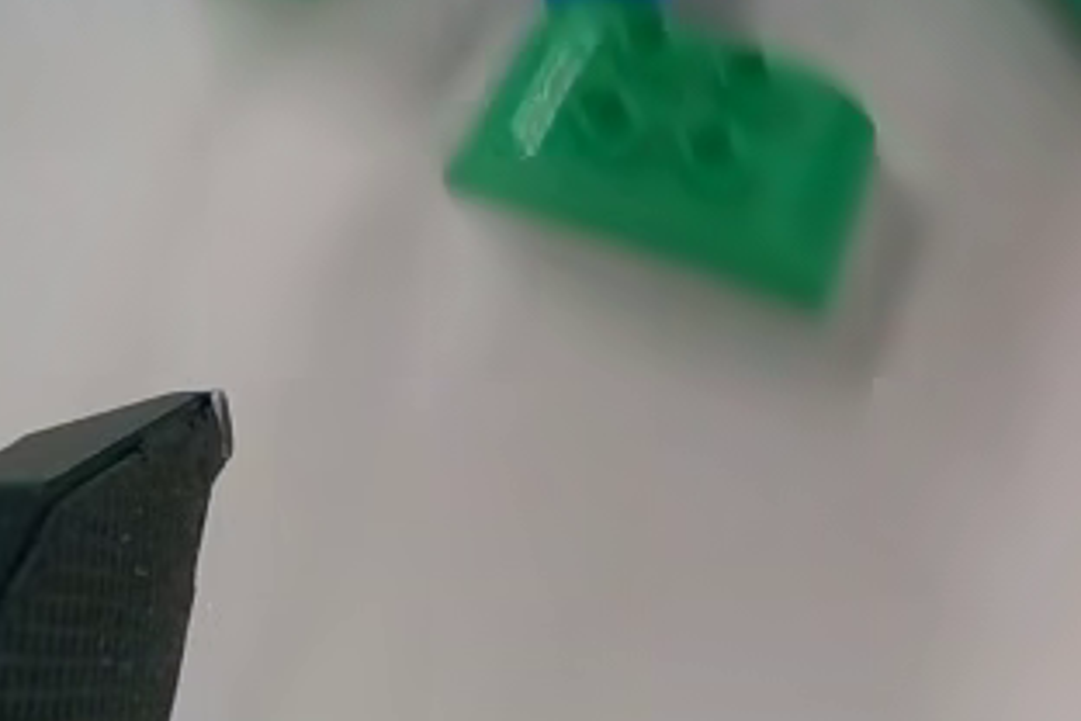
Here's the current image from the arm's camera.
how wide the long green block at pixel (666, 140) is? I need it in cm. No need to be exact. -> 3
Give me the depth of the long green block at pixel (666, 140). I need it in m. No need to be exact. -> 0.20
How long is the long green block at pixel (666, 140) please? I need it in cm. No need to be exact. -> 6
